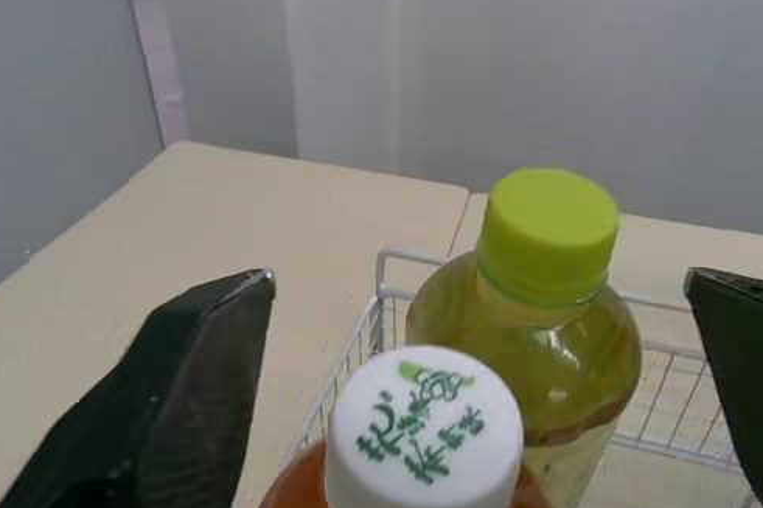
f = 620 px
What's the actual width across the yellow cap in mm? Answer: Around 28 mm.
